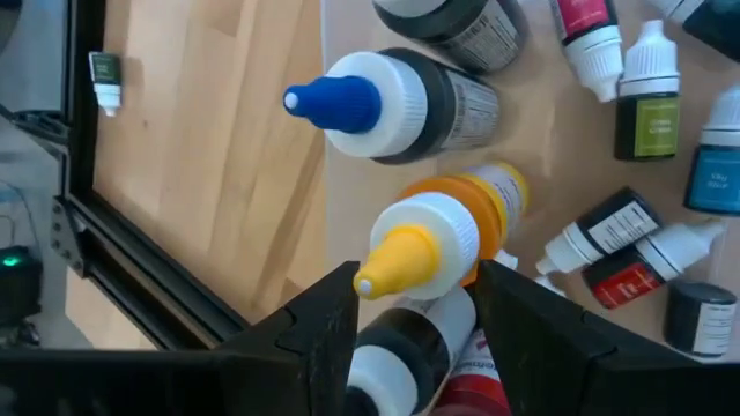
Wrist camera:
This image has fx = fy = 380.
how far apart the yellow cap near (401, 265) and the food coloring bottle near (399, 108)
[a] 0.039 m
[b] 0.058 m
a
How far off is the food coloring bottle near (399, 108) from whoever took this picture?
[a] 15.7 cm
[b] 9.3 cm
b
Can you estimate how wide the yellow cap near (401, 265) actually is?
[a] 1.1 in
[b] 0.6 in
b
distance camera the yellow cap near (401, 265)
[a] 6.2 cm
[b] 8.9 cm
b
